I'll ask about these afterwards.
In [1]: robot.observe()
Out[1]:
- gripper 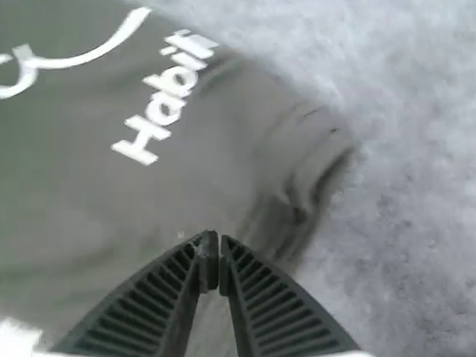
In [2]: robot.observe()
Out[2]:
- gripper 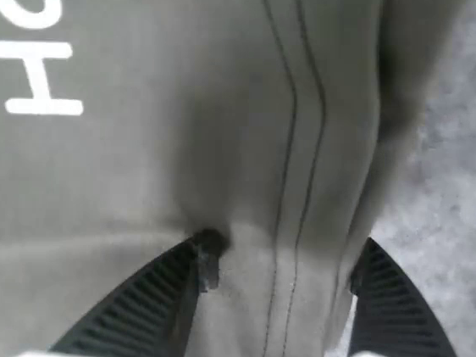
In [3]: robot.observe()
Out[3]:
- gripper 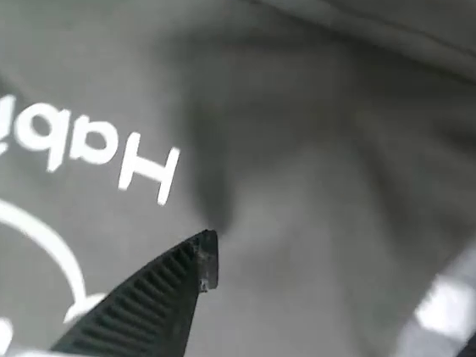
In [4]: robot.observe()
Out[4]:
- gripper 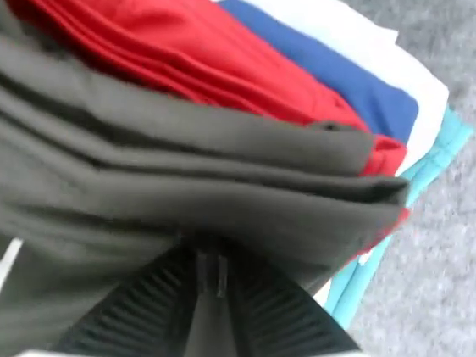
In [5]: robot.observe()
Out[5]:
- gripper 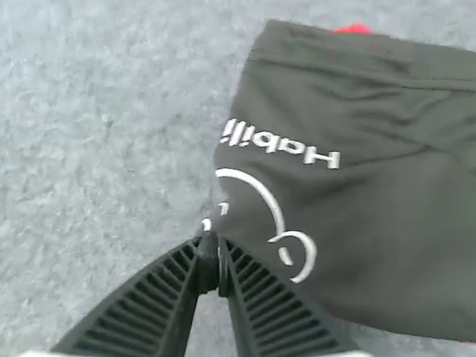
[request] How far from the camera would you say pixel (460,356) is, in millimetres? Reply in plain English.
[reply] 227 mm from the camera.
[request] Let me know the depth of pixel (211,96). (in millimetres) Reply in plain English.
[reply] Maybe 309 mm.
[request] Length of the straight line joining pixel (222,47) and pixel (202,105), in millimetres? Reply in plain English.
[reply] They're about 62 mm apart.
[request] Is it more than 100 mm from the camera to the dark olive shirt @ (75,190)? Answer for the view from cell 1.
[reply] Yes
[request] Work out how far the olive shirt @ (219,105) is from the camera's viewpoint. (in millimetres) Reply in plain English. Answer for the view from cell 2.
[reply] Somewhere near 106 mm.
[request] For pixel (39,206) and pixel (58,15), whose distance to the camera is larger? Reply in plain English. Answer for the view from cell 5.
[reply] Pixel (58,15) is the more distant one.
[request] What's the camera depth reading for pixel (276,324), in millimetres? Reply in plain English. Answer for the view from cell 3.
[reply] Somewhere near 159 mm.
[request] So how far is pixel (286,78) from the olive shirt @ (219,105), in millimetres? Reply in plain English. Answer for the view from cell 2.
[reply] Somewhere around 20 mm.
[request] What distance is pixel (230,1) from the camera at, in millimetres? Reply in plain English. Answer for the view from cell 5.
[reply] Around 354 mm.
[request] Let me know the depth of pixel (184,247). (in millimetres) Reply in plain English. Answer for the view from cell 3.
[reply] Its depth is about 121 mm.
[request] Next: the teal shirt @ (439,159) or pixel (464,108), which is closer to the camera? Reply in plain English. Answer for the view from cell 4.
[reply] The teal shirt @ (439,159), it seems.
